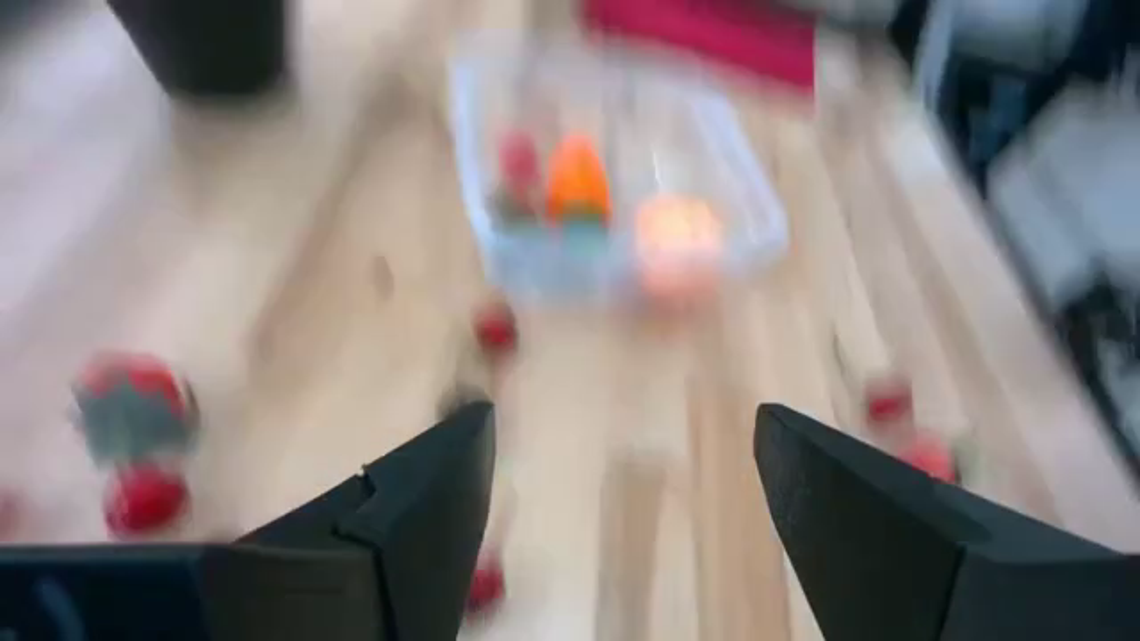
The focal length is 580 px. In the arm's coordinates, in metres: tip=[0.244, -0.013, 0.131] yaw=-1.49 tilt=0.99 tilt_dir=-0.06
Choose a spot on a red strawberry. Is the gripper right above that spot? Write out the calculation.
Red strawberry: pixel (148, 495)
Going straight down, the gripper lands at: (530, 588)
Error right in the picture ≈ -0.140 m
Error up in the picture ≈ 0.022 m
Picture right, in the arm's axes = (cos(yaw), sin(yaw)) = (cos(-1.49), sin(-1.49)) = (0.081, -0.997)
Picture up, in the arm's axes = (-sin(yaw), cos(yaw)) = (0.997, 0.081)
Move = error right × picture right + error up × picture up = -0.140 × (0.081, -0.997) + 0.022 × (0.997, 0.081) = (0.011, 0.141) m
Target = tip + move = (0.244, -0.013) + (0.011, 0.141) = (0.255, 0.128) m
Length of the move = √(0.011² + 0.141²) = 0.141 m
Lined up (within 0.02 m)? 0.141 ≥ 0.02, so no
